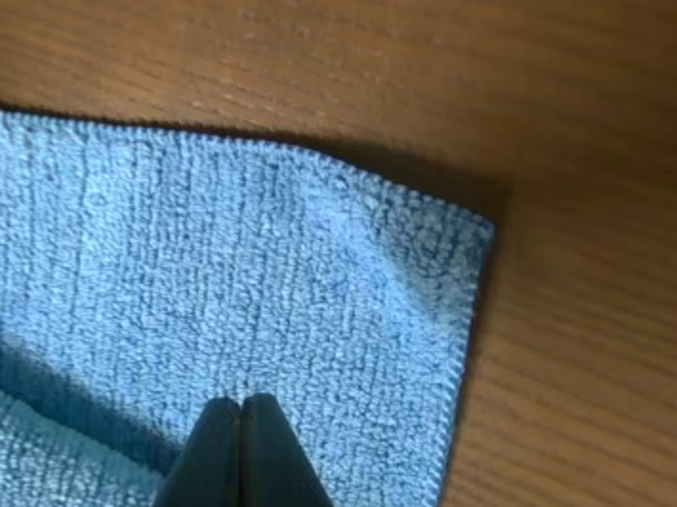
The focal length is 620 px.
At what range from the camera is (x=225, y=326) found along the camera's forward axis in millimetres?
156

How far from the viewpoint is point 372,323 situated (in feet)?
0.493

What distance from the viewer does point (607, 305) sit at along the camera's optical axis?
0.143 metres

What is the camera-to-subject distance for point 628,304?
0.468ft

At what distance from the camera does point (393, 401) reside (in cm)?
15.4

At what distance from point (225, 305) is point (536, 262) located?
73mm

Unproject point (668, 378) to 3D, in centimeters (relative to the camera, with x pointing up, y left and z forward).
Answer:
(-2.6, -6.8, 14.5)

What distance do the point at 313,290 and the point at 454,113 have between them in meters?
0.052

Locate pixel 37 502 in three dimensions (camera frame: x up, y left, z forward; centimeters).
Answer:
(-6.3, 7.5, 14.8)

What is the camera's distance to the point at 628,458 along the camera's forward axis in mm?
150

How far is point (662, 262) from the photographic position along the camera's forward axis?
0.460 feet

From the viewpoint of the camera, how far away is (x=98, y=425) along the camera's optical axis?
16.8 centimetres

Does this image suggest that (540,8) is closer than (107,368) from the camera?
Yes

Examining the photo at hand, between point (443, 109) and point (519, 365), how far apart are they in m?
0.060

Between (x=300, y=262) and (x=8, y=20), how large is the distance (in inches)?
3.93

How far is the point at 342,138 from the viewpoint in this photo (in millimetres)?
143

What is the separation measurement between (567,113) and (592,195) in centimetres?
1.8

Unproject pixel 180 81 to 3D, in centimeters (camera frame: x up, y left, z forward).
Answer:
(4.2, 3.9, 14.6)

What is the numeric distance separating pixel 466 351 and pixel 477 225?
0.029 meters

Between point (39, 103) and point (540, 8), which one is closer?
point (540, 8)
